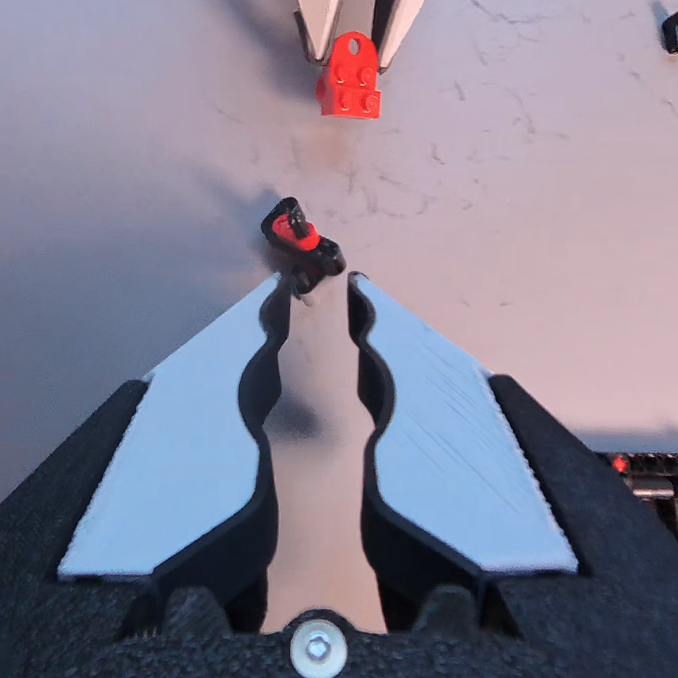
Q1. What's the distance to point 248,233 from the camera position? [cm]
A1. 16.2 cm

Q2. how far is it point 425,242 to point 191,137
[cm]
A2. 8.7 cm

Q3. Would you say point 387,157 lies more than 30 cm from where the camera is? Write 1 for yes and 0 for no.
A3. 0

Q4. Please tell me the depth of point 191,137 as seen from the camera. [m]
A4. 0.160 m

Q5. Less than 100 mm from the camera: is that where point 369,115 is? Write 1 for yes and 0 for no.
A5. 0

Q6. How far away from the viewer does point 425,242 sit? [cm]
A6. 17.7 cm

